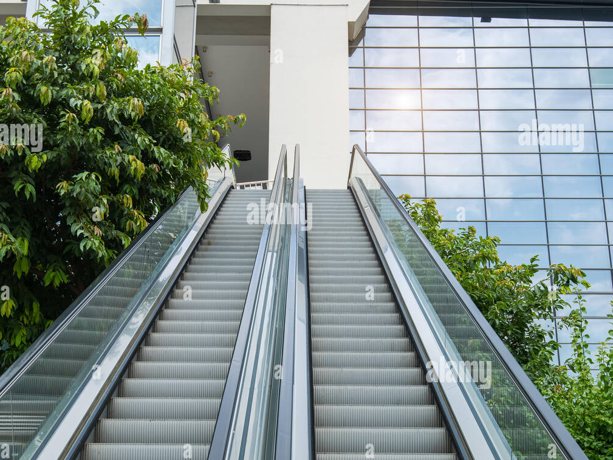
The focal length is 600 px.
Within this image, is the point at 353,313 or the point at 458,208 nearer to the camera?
the point at 353,313

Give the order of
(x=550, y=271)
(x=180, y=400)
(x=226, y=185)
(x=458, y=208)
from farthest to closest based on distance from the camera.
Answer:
(x=458, y=208) → (x=226, y=185) → (x=550, y=271) → (x=180, y=400)

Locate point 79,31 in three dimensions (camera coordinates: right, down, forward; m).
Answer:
(-2.13, -1.86, 5.58)

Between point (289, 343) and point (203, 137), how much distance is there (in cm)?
340

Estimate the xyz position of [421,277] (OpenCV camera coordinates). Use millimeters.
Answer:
(1142, 474, 6045)

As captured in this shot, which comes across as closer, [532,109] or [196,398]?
[196,398]

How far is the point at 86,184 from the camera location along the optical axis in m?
5.08

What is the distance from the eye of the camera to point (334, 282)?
7.23 m

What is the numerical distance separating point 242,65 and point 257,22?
2.69 m

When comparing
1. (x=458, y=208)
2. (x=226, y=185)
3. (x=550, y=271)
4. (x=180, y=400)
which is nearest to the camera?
(x=180, y=400)

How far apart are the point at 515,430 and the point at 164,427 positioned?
2.27 metres

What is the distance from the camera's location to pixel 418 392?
4780 millimetres

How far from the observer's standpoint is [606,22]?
2000cm

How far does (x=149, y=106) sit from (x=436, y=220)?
6208mm

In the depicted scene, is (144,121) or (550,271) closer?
(144,121)

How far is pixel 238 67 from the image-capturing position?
2126cm

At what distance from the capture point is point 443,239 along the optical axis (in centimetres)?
987

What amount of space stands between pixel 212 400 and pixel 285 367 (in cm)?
88

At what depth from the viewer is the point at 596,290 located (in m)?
17.8

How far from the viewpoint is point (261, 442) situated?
302 cm

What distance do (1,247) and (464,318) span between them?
3.65 meters

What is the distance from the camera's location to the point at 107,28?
5.83m

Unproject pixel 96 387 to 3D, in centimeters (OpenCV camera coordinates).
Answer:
(-154, 115, 432)
